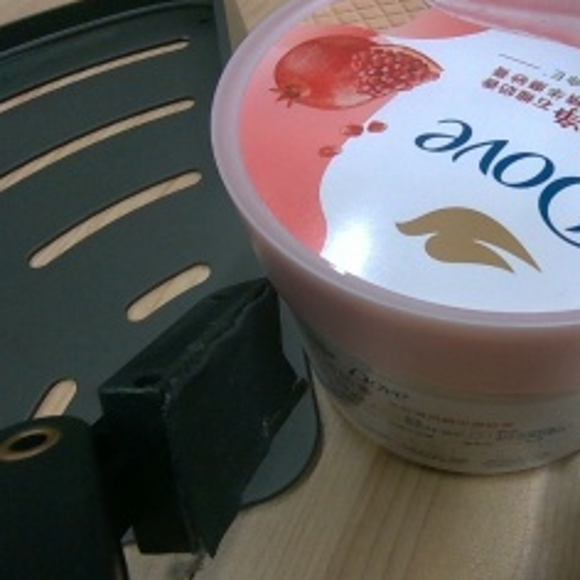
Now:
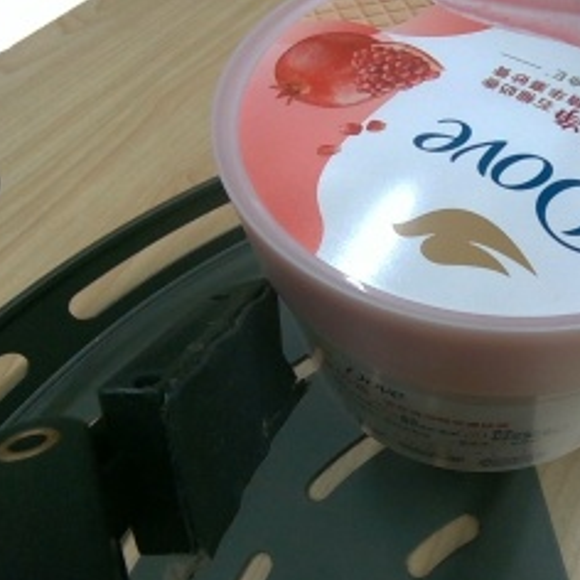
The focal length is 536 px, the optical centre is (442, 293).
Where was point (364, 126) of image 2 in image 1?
moved
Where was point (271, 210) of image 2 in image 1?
moved
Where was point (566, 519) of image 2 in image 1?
hidden
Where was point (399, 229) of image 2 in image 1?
moved
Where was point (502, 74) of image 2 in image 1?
moved
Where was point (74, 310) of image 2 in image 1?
out of view
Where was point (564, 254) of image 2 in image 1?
moved
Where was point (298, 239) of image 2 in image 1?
moved
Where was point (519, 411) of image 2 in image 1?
on the gripper
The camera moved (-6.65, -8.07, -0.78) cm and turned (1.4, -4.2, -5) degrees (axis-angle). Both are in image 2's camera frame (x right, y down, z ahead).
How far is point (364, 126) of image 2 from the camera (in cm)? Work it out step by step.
Same point in image 1: it moved, so can't triangulate
Estimated depth ≈ 7.5 cm
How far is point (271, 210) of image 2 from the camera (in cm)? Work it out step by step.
Same point in image 1: it moved, so can't triangulate
Estimated depth ≈ 6.8 cm
